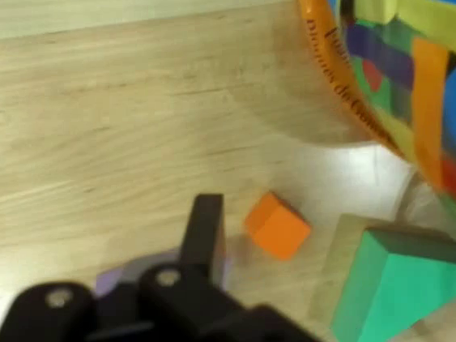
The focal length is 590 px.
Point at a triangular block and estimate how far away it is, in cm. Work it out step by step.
Position in the image: (412, 272)
Edges: (335, 311), (451, 239)
Span in pixels = √((451 − 335)² + (311 − 239)²) = 137 px
Real span ≈ 8.7 cm
Depth = focal length × real span / span in pixels = 590 × 8.7 / 137 = 37.5 cm
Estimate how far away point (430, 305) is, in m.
0.359
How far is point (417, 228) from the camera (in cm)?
37.9
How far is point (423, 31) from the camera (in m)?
0.206
